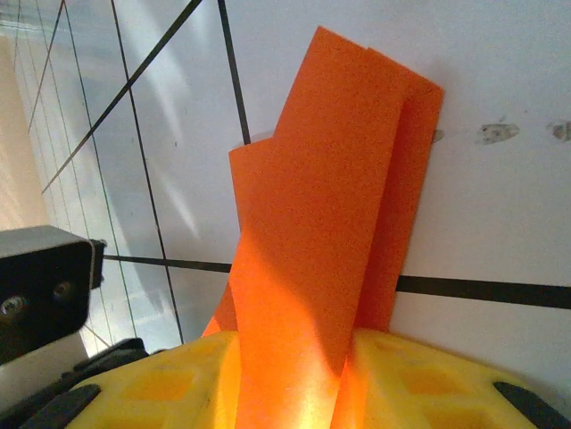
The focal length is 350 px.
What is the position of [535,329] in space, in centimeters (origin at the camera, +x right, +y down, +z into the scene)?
(4.5, 2.0, 6.3)

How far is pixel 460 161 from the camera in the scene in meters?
0.067

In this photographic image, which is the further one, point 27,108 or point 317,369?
point 27,108

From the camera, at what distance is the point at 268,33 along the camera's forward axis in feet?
0.332

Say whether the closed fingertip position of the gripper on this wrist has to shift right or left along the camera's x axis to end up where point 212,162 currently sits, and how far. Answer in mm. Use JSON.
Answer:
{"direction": "left", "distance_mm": 31}

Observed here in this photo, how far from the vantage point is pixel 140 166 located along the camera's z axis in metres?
0.202

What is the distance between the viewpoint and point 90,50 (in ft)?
0.767

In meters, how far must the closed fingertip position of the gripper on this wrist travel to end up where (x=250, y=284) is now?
0.020

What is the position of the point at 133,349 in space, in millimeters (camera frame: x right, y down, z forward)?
(-79, 69, 183)

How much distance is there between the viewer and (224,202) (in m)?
0.137

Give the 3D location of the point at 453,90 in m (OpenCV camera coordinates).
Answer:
(0.032, -0.024, 0.066)

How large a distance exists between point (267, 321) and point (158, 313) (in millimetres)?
157

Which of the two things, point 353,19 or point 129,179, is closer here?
point 353,19

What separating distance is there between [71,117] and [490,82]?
0.347 meters

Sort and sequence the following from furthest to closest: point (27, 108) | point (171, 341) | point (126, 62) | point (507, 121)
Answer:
1. point (27, 108)
2. point (171, 341)
3. point (126, 62)
4. point (507, 121)

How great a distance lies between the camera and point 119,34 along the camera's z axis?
0.189m

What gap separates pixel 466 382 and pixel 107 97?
24.3 centimetres

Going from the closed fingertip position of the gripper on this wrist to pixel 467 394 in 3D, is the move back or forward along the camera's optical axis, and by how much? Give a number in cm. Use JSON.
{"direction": "back", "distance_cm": 3.3}

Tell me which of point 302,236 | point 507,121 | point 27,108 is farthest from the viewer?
point 27,108

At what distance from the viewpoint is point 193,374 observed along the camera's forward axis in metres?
0.069

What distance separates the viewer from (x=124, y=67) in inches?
7.59

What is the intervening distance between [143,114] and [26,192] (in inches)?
23.55

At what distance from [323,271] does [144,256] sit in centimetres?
17.6

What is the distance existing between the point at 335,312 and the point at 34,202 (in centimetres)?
73.2

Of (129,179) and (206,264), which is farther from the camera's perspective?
(129,179)

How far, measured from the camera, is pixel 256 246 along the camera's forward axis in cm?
9.2

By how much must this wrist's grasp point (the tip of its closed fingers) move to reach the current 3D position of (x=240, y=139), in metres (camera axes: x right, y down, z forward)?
(-0.017, -0.061, 0.028)
